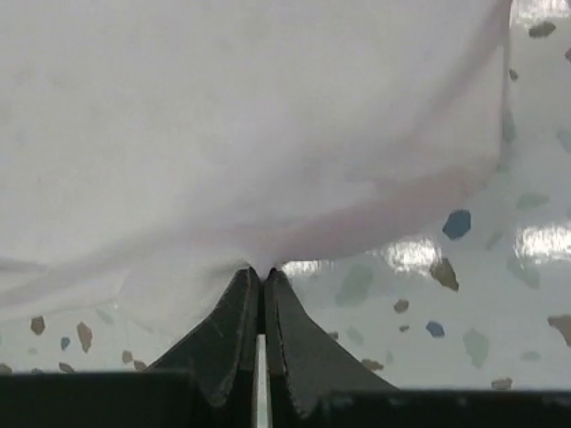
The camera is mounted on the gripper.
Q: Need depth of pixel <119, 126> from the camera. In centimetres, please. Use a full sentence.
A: From the viewpoint of this photo, pixel <119, 126> is 31.2 centimetres away.
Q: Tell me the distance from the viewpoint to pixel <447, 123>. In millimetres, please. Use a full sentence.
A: Relative to the camera, pixel <447, 123> sits at a depth of 256 millimetres.
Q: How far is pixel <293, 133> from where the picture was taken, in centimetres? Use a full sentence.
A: Along the camera's viewing axis, pixel <293, 133> is 28.1 centimetres out.
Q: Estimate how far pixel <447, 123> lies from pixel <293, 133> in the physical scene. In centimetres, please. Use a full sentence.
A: The segment joining pixel <293, 133> and pixel <447, 123> has a length of 7.6 centimetres.
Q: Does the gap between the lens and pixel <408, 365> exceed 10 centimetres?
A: Yes.
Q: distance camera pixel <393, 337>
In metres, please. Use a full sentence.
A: The depth of pixel <393, 337> is 0.288 metres.
